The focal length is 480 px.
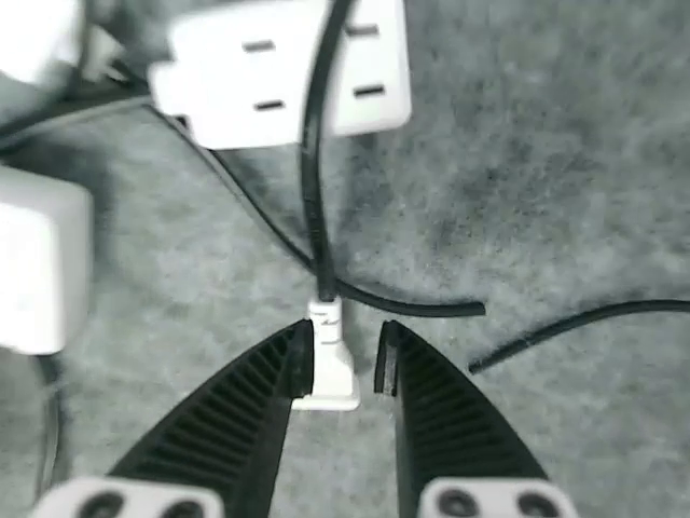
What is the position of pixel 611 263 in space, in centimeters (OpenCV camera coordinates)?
(7.7, 0.1, 14.7)

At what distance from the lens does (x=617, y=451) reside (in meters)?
0.181

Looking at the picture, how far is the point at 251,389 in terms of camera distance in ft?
0.334

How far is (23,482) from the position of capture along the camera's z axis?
0.633ft

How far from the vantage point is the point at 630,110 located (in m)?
0.127

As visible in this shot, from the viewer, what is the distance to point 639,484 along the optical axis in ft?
0.620

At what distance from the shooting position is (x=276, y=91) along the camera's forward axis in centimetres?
10.6

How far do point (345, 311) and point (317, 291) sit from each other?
15 millimetres

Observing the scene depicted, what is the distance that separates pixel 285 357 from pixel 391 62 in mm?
70

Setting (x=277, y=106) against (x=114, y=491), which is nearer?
(x=114, y=491)

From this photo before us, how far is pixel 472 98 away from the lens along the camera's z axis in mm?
126

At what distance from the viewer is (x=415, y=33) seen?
0.394ft

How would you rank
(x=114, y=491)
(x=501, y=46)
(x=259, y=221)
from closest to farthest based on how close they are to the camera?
(x=114, y=491) → (x=501, y=46) → (x=259, y=221)

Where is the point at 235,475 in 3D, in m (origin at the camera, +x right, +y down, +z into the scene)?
(-0.020, 0.036, 0.082)

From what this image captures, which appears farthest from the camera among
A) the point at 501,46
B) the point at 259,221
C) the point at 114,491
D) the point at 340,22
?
the point at 259,221

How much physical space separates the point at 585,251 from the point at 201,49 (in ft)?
0.385

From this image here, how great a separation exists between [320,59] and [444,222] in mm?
60

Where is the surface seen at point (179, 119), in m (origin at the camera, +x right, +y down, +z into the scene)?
(-0.046, -0.037, 0.128)

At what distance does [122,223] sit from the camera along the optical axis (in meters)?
0.143

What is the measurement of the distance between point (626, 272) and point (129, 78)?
0.149m

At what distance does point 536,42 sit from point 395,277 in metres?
0.073

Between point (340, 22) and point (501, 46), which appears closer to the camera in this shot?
point (340, 22)

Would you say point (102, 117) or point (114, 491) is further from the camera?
point (102, 117)
